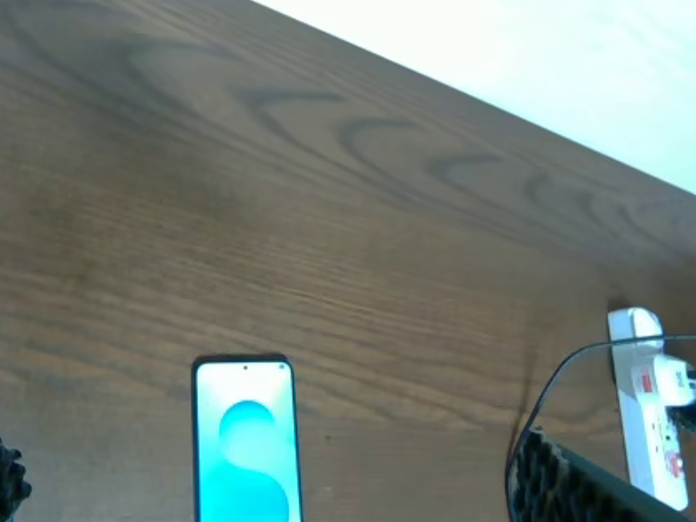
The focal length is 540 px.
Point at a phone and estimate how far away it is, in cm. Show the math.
Location: (245, 428)
Opposite edges: (195, 468), (298, 465)
Apparent span = sqrt((298 - 195)^2 + (468 - 465)^2) = 103 px
Real span: about 7.3 cm
Depth = focal length * real span / apparent span = 540 * 7.3 / 103 = 38.3 cm
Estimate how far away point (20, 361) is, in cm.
32.4
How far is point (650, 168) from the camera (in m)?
0.701
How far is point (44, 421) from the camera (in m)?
0.322
